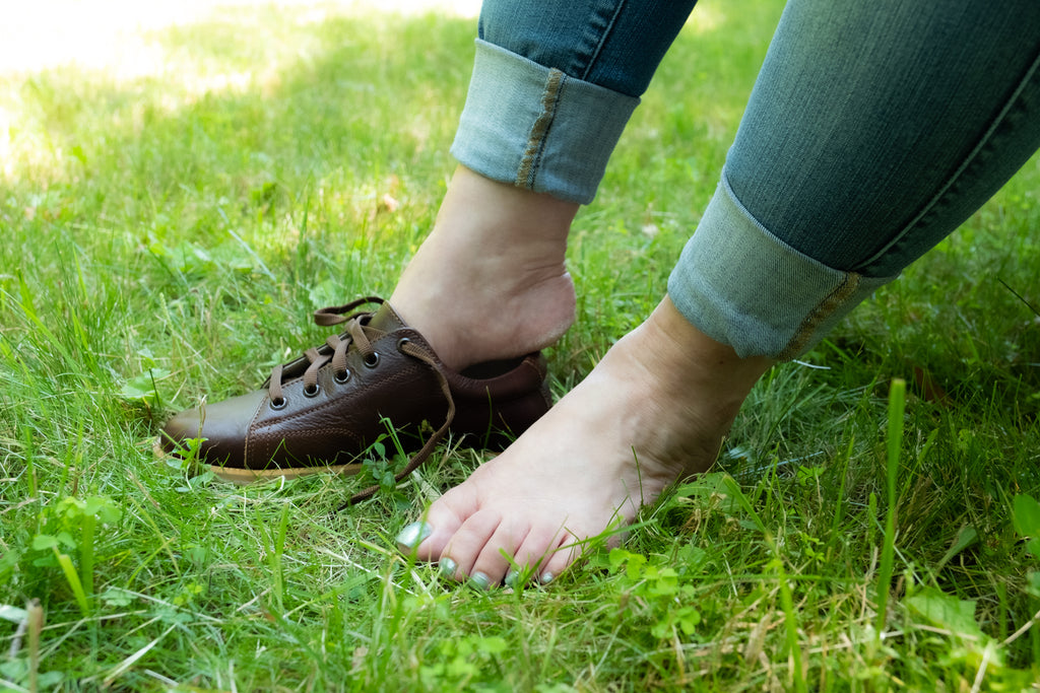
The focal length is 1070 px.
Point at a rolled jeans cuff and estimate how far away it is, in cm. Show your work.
Pixel: (760, 285)
Edges: (683, 252), (838, 320)
Size in pixels = √((838 − 683)² + (320 − 252)²) = 169 px
Physical size ≈ 9.2 cm
Distance from the camera = focal length × physical size / size in pixels = 1070 × 9.2 / 169 = 58.2 cm
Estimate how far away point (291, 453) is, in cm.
71.8
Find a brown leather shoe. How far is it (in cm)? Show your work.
Pixel: (362, 404)
Edges: (163, 435), (543, 373)
Size in pixels = √((543 − 163)² + (435 − 373)²) = 385 px
Physical size ≈ 26.1 cm
Distance from the camera = focal length × physical size / size in pixels = 1070 × 26.1 / 385 = 72.5 cm
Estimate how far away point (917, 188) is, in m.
0.526
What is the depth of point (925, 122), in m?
0.509
